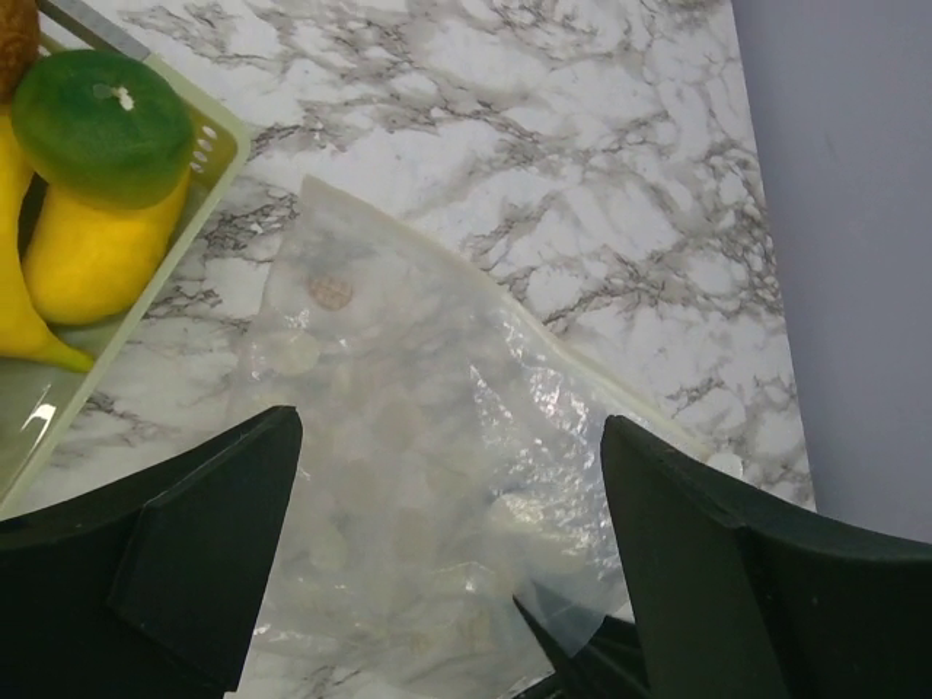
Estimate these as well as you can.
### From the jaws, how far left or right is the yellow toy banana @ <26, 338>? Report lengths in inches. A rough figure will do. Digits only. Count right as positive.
-8

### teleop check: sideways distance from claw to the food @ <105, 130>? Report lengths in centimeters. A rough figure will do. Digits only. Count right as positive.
-16

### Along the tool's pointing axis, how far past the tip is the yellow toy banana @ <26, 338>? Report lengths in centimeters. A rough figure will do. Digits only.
10

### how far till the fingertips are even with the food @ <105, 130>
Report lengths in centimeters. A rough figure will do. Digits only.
16

